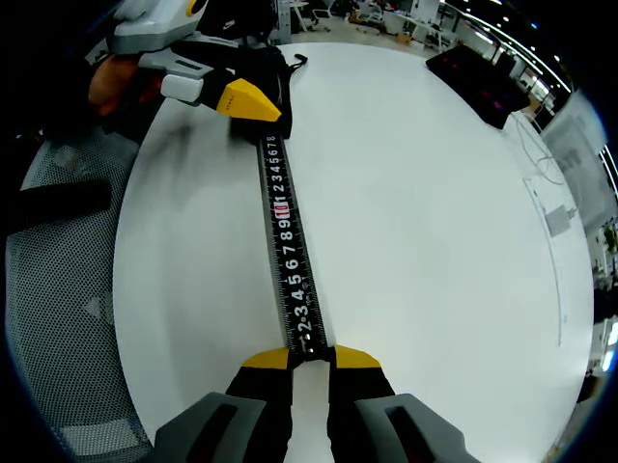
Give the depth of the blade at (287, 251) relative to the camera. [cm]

About 12.5 cm

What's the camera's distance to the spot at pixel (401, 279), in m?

About 0.139 m

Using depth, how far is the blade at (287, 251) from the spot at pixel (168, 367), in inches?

About 5.5 in

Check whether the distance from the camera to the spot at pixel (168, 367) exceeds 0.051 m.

Yes

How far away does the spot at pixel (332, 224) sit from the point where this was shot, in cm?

About 15.1 cm

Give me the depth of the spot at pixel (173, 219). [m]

About 0.153 m

